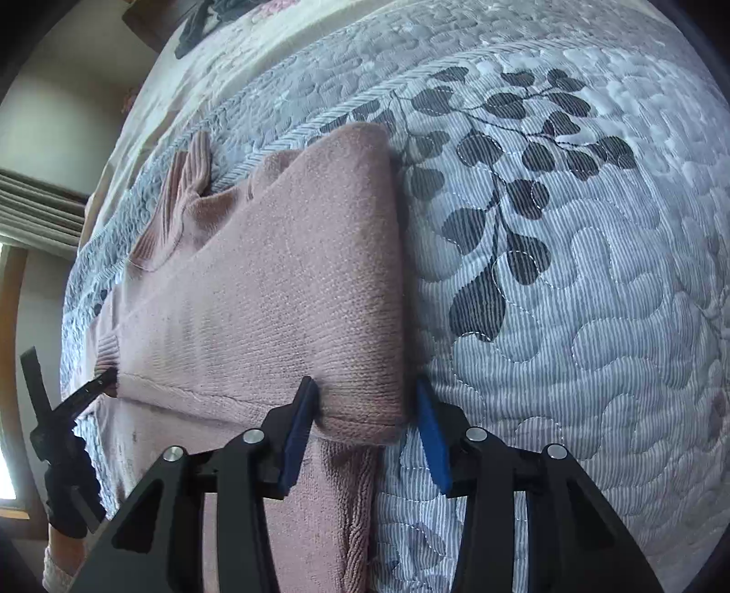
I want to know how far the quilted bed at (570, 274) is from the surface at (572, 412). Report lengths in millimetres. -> 51 mm
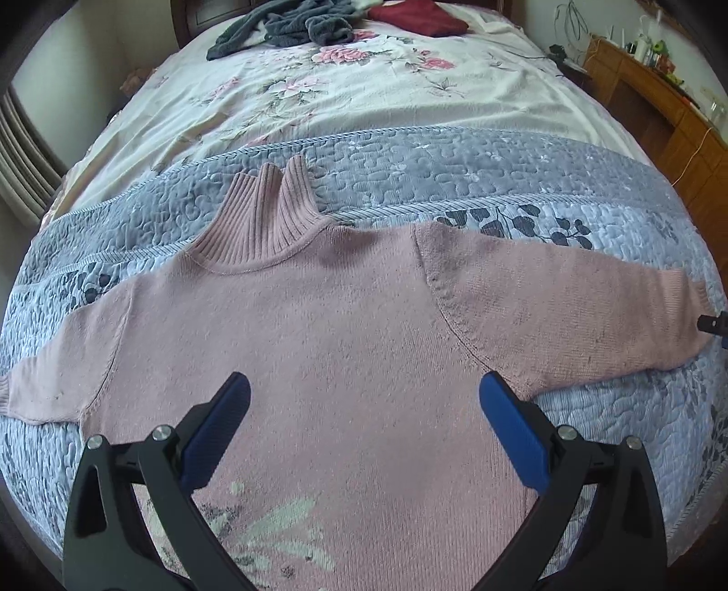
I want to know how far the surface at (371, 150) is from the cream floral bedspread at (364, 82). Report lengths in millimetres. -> 254 mm
